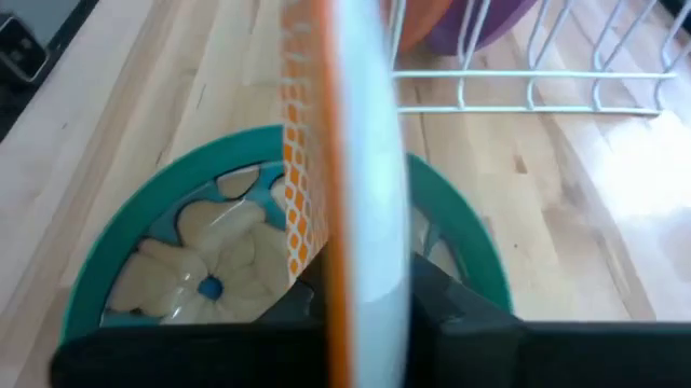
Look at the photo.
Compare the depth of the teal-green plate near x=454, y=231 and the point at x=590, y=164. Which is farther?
the point at x=590, y=164
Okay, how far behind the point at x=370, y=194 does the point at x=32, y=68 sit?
approx. 0.240 m
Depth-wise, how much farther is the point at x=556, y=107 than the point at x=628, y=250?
approx. 0.081 m
